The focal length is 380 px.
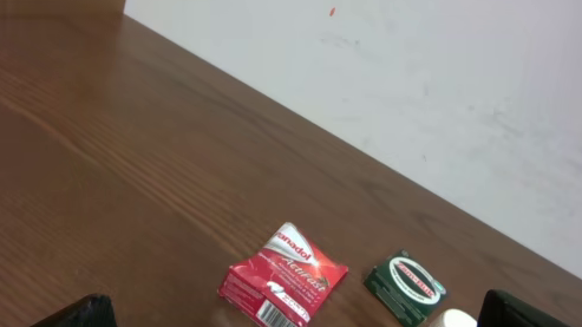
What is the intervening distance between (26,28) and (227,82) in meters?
0.286

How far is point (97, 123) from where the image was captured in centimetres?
41.3

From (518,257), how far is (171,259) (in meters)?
0.502

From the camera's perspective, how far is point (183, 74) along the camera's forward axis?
1.965 feet

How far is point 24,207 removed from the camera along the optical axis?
0.290m

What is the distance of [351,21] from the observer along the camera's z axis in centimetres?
57.3

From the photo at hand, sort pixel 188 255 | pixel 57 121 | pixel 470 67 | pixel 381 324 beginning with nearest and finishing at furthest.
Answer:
pixel 188 255 < pixel 381 324 < pixel 57 121 < pixel 470 67

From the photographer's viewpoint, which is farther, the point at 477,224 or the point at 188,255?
the point at 477,224

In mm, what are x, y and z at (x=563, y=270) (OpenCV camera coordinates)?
(419, 165, 581)

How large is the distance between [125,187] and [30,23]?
0.356 metres

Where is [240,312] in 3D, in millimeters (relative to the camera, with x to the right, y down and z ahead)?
(-39, 115, 291)

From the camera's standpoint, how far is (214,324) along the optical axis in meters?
0.275

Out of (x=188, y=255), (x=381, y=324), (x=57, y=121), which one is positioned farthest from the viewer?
(x=57, y=121)

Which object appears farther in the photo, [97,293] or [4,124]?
[4,124]

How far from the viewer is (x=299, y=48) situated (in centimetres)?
61.4

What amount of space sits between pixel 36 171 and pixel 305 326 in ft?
0.847

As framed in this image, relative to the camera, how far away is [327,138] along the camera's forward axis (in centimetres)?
62.3

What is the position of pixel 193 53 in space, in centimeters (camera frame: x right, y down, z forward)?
(-17.4, -19.5, 68.6)

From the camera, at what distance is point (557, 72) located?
0.502 metres

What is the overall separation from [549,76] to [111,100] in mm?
558

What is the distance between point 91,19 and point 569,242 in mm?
826

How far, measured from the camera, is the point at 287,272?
0.292 metres

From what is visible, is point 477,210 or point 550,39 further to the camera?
point 477,210
